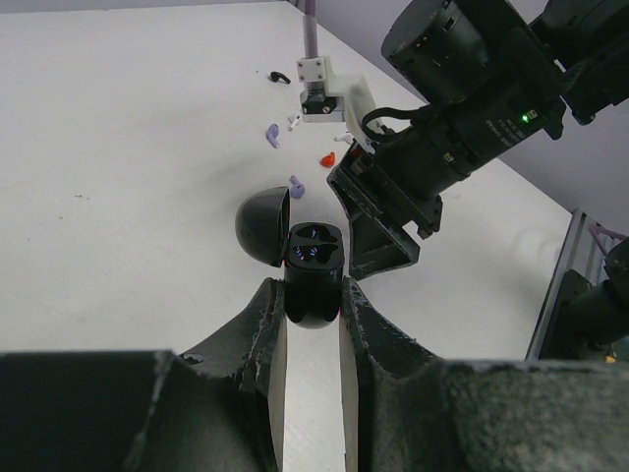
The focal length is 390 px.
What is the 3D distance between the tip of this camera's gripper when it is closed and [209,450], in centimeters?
9.9

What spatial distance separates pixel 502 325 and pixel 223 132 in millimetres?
392

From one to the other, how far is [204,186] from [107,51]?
0.808 ft

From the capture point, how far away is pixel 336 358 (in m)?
0.329

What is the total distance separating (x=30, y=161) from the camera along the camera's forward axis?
33.9 cm

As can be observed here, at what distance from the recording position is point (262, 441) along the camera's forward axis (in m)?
0.074

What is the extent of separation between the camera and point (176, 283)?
0.318 m

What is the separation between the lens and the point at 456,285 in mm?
442

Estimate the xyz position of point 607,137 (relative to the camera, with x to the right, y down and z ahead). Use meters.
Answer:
(0.483, -0.169, 0.629)

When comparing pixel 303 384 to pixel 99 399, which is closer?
pixel 99 399

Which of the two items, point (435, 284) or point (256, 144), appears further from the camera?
point (256, 144)

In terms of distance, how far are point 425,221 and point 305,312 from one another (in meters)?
0.203

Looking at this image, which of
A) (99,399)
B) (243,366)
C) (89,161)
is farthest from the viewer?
(89,161)

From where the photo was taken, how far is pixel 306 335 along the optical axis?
0.332 m

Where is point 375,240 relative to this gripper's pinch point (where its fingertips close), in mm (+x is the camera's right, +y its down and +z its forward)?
(52, -17, 178)

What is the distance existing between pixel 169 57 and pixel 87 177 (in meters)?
0.252

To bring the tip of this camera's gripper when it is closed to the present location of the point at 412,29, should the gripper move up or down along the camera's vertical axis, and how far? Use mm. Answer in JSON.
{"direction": "up", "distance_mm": 142}

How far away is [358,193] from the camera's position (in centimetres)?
29.4

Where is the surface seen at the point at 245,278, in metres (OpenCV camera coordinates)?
(-0.062, 0.035, 0.345)

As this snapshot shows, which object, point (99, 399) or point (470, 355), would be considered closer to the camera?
point (99, 399)

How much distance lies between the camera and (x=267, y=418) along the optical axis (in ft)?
0.258

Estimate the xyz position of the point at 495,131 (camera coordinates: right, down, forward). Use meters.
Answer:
(0.121, -0.072, 0.255)

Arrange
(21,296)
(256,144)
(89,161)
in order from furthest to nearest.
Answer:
(256,144) > (89,161) > (21,296)

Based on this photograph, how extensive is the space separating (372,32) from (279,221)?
77.2 cm

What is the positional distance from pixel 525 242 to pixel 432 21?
0.435 m

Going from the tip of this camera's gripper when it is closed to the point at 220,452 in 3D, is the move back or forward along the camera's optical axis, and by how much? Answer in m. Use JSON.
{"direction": "back", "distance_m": 0.093}

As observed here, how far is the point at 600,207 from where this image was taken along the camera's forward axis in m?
0.682
